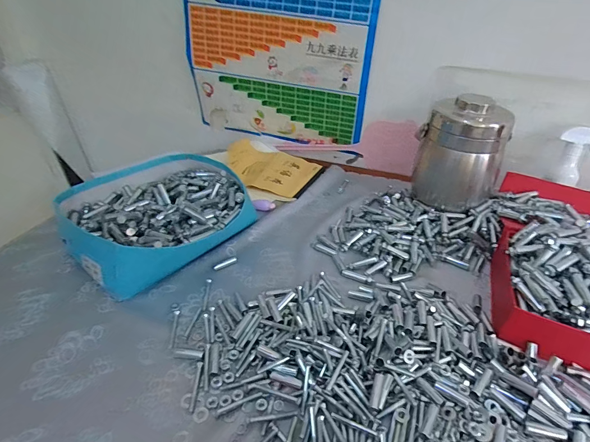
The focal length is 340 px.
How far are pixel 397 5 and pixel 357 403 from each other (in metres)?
0.753

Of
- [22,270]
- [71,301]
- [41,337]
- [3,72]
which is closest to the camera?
[41,337]

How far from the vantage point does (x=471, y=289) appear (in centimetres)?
53.7

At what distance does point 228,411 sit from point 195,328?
130 millimetres

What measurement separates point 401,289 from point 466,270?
5.41 inches

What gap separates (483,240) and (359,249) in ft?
0.769

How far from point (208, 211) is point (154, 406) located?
30.7 centimetres

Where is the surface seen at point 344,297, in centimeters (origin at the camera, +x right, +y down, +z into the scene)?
(7.9, 11.7, 51.6)

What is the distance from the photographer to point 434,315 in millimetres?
456

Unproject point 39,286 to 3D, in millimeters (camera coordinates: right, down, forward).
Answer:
(-386, 100, 553)

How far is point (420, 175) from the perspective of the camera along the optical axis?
66.8cm

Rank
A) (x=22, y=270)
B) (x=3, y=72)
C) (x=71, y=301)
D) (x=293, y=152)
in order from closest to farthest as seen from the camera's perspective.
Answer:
(x=71, y=301) < (x=22, y=270) < (x=293, y=152) < (x=3, y=72)

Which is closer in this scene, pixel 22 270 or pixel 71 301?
pixel 71 301

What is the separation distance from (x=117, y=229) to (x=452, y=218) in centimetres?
58.9

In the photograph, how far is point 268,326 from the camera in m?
0.468

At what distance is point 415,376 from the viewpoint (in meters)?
0.394

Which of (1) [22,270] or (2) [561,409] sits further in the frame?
(1) [22,270]

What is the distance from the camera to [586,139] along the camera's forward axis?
61.6 centimetres

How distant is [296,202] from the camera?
73.2 centimetres

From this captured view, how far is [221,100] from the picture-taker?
93.1cm

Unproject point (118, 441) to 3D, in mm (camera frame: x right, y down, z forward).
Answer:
(-182, 230, 371)

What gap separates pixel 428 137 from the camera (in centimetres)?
63.7
